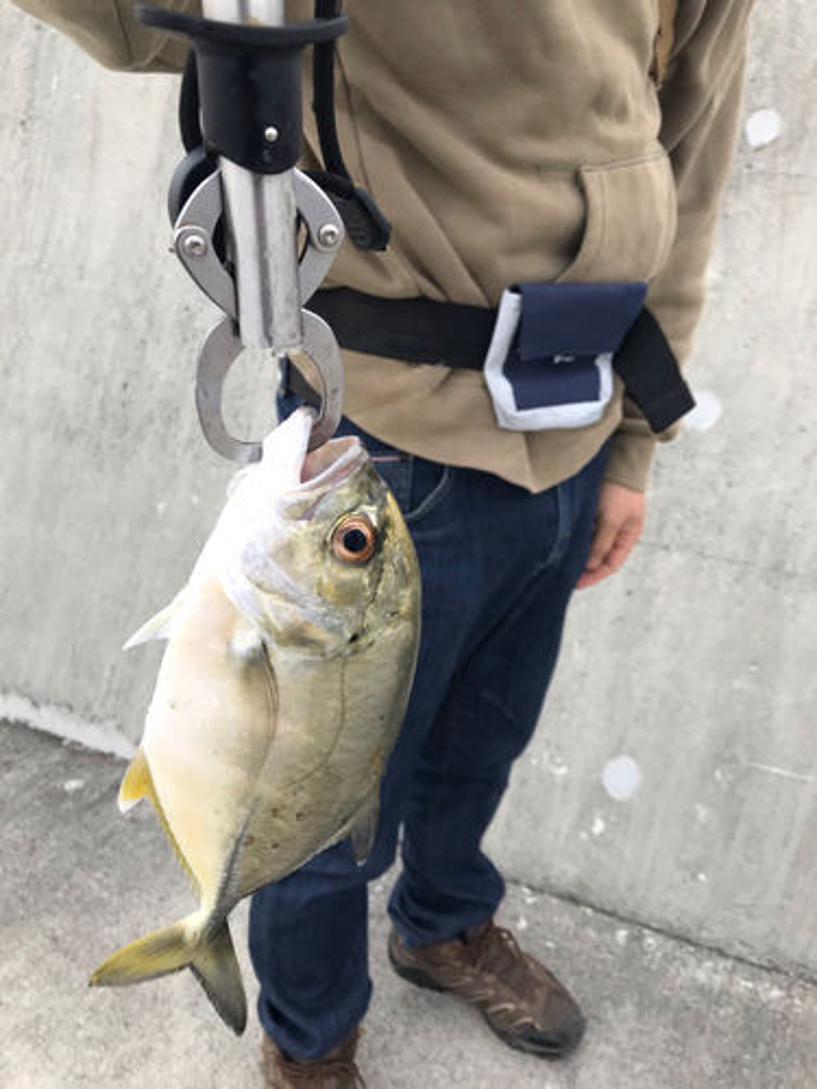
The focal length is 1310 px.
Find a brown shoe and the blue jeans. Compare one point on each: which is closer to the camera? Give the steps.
Brown shoe: at (497, 987), depth ≈ 171.1 cm
Blue jeans: at (441, 741), depth ≈ 155.3 cm
Depths: 155.3 < 171.1
Closer to the camera: blue jeans
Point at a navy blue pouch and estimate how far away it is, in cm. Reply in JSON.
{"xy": [558, 351], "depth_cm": 126.4}
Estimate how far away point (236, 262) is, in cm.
89.1
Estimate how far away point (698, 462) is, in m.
1.880
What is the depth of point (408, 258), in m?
1.195
